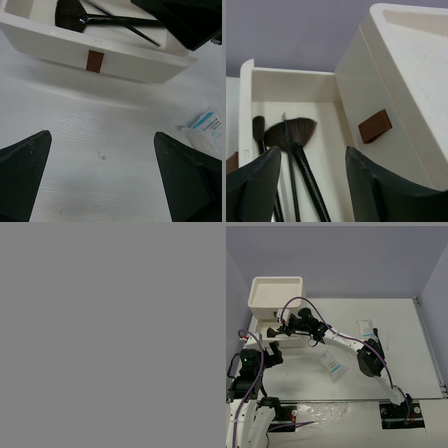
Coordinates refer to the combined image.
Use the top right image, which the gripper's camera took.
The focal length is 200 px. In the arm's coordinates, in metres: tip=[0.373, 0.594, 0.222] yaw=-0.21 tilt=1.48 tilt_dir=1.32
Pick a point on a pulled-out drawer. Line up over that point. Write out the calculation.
Pulled-out drawer: pixel (319, 92)
Going straight down, the gripper lands at: (266, 210)
Offset right in the image: about 0.044 m
Offset up in the image: about 0.155 m
Image right, in the arm's axes = (cos(yaw), sin(yaw)) = (cos(-0.21), sin(-0.21)) = (0.978, -0.208)
Image up, in the arm's axes = (-sin(yaw), cos(yaw)) = (0.208, 0.978)
Move = offset right * image right + offset up * image up = 0.044 * (0.978, -0.208) + 0.155 * (0.208, 0.978) = (0.075, 0.142) m
New position = tip + move = (0.373, 0.594) + (0.075, 0.142) = (0.448, 0.736) m
Length of the move = sqrt(0.075^2 + 0.142^2) = 0.161 m
Already lined up (within 0.02 m)? 0.161 >= 0.02, so no
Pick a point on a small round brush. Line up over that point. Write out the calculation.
Small round brush: pixel (258, 128)
Going straight down, the gripper lands at: (266, 210)
Offset right in the image: about -0.036 m
Offset up in the image: about 0.083 m
Image right, in the arm's axes = (cos(yaw), sin(yaw)) = (cos(-0.21), sin(-0.21)) = (0.978, -0.208)
Image up, in the arm's axes = (-sin(yaw), cos(yaw)) = (0.208, 0.978)
Move = offset right * image right + offset up * image up = -0.036 * (0.978, -0.208) + 0.083 * (0.208, 0.978) = (-0.018, 0.089) m
New position = tip + move = (0.373, 0.594) + (-0.018, 0.089) = (0.355, 0.683) m
Length of the move = sqrt((-0.018)^2 + 0.089^2) = 0.091 m
Already lined up (within 0.02 m)? 0.091 >= 0.02, so no
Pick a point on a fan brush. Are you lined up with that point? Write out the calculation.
Fan brush: pixel (296, 131)
Going straight down, the gripper lands at: (266, 210)
Offset right in the image: about 0.014 m
Offset up in the image: about 0.086 m
Image right, in the arm's axes = (cos(yaw), sin(yaw)) = (cos(-0.21), sin(-0.21)) = (0.978, -0.208)
Image up, in the arm's axes = (-sin(yaw), cos(yaw)) = (0.208, 0.978)
Move = offset right * image right + offset up * image up = 0.014 * (0.978, -0.208) + 0.086 * (0.208, 0.978) = (0.032, 0.081) m
New position = tip + move = (0.373, 0.594) + (0.032, 0.081) = (0.405, 0.675) m
Length of the move = sqrt(0.032^2 + 0.081^2) = 0.087 m
Lined up (within 0.02 m)? 0.087 >= 0.02, so no
